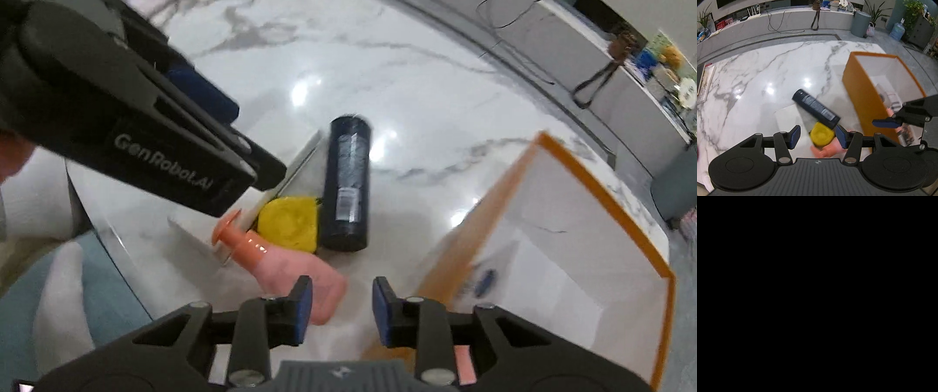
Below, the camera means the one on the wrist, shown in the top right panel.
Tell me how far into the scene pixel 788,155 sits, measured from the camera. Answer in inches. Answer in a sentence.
Pixel 788,155 sits 2.6 in from the camera.
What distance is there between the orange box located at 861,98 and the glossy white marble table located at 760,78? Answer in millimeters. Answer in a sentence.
The distance separating the orange box located at 861,98 and the glossy white marble table located at 760,78 is roughly 293 mm.
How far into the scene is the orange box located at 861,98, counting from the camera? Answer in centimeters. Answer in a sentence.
The orange box located at 861,98 has a depth from the camera of 25.2 cm.
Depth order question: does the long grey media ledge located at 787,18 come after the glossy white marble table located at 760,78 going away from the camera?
Yes
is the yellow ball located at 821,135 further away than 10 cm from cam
Yes
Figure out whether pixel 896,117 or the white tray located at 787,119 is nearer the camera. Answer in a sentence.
Of the white tray located at 787,119 and pixel 896,117, the lower depth value goes to pixel 896,117.
